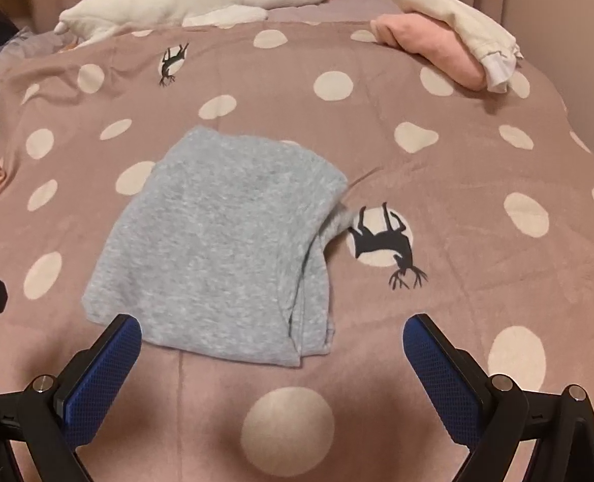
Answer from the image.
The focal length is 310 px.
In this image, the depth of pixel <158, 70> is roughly 20.4 inches.
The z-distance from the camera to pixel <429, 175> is 13.7 inches.
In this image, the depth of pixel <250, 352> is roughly 8.5 inches.
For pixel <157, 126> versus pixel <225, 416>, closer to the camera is pixel <225, 416>.
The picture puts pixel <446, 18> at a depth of 15.1 inches.
